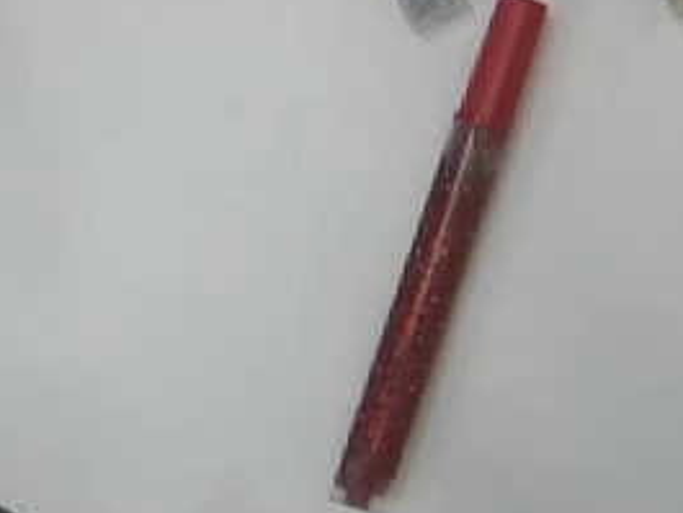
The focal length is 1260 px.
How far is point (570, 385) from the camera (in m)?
0.307
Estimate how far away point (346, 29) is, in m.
0.324
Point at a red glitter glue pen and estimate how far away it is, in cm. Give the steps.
Location: (431, 256)
Edges: (412, 242), (471, 261)
Apparent size = sqrt((471 - 412)^2 + (261 - 242)^2) = 62 px
Physical size: about 1.5 cm
Depth = focal length * physical size / apparent size = 1260 * 1.5 / 62 = 30.5 cm
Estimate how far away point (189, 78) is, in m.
0.338
